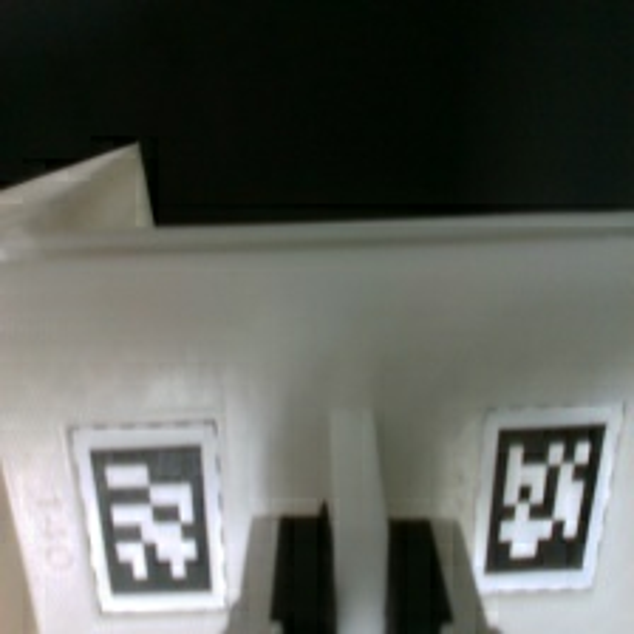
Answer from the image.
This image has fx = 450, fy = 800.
distance camera to point (233,91): 13.7 centimeters.
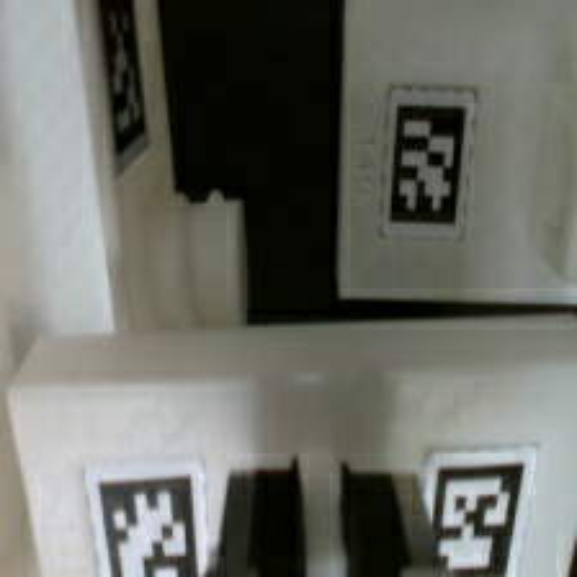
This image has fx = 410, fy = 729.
distance camera to point (284,307): 14.5 centimeters.
